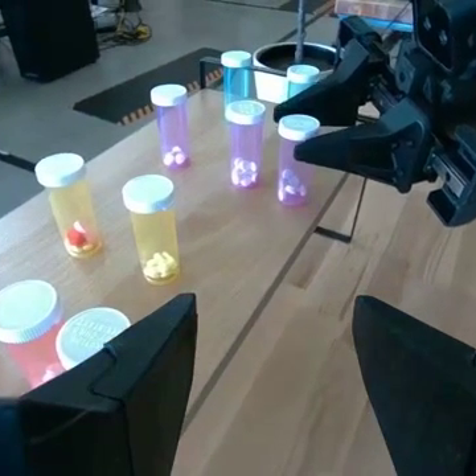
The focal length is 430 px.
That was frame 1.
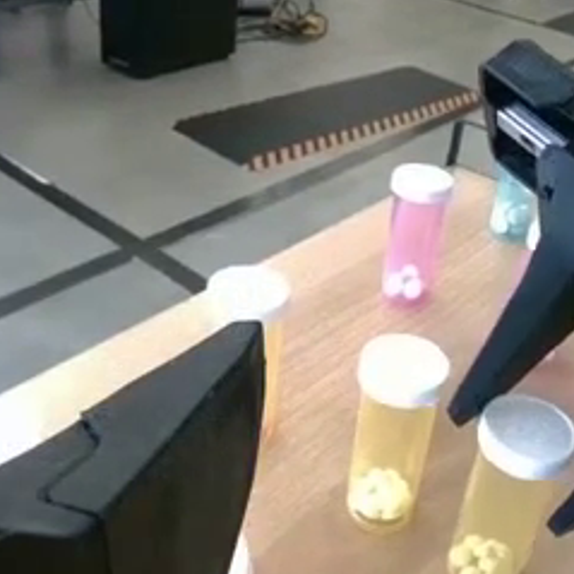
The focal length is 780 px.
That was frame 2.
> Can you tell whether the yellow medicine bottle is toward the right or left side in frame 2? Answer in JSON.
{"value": "right"}
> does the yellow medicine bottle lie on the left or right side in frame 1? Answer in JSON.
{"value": "left"}
